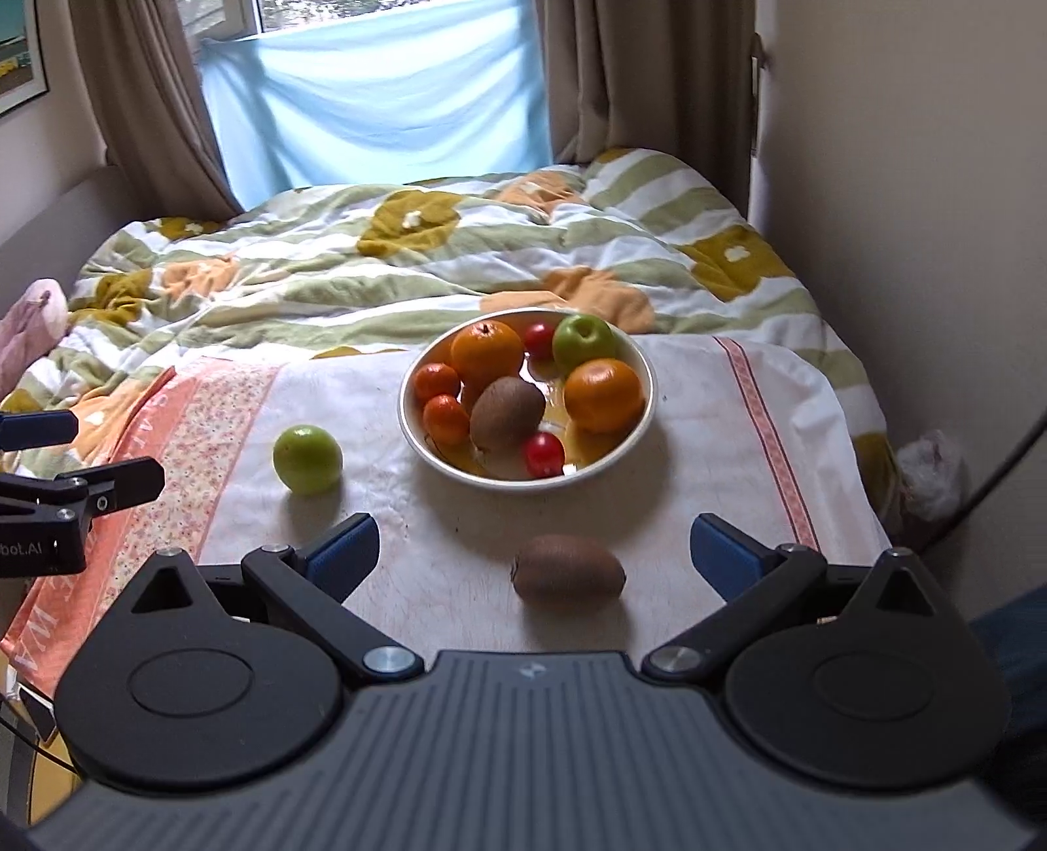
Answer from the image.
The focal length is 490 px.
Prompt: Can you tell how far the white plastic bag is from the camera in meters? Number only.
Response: 0.600

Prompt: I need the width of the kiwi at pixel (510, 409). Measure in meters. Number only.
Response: 0.047

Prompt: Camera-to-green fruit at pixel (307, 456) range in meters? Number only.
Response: 0.328

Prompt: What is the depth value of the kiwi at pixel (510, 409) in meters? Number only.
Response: 0.342

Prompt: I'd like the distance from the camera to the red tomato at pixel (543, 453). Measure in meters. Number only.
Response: 0.330

